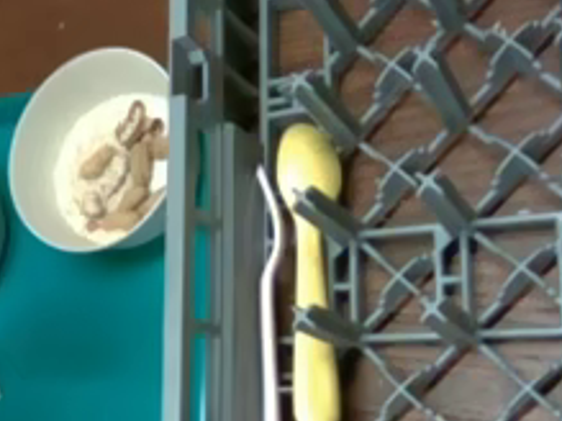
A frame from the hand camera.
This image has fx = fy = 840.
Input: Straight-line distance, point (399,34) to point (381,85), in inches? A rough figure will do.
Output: Estimated: 2 in.
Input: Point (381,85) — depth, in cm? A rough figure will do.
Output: 44 cm from the camera.
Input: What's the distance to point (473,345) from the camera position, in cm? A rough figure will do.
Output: Estimated at 41 cm.
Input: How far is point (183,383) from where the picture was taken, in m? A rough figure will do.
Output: It's 0.36 m away.
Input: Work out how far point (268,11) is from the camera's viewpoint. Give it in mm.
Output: 482 mm or so.
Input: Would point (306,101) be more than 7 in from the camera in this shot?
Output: Yes
